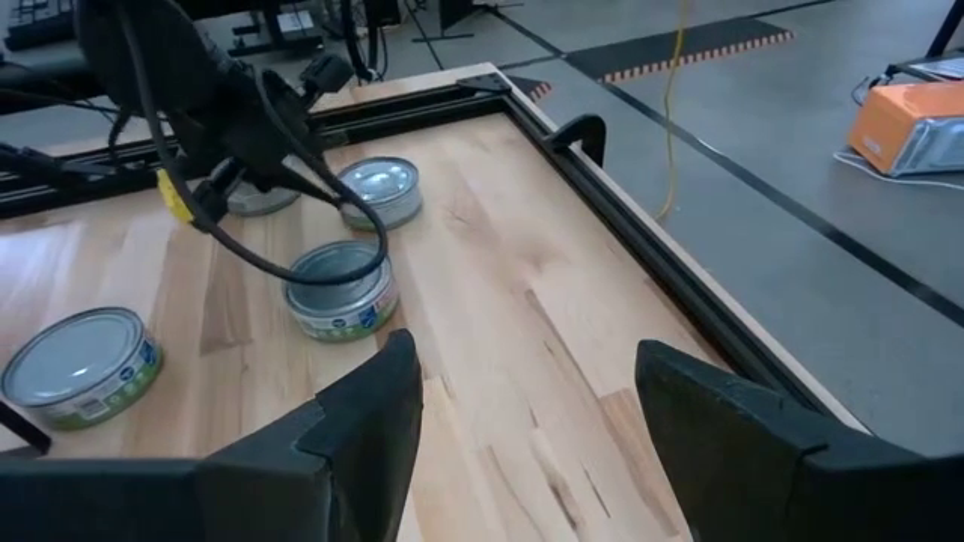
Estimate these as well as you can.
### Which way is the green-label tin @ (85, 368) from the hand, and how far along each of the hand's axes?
Left: 28.5 centimetres / down: 11.9 centimetres / forward: 18.9 centimetres.

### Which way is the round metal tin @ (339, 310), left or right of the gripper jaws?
Left.

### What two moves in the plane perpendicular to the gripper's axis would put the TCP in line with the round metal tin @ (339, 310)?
Left: 11.9 centimetres / down: 9.4 centimetres.

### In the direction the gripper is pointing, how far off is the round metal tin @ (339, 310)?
22.8 centimetres.

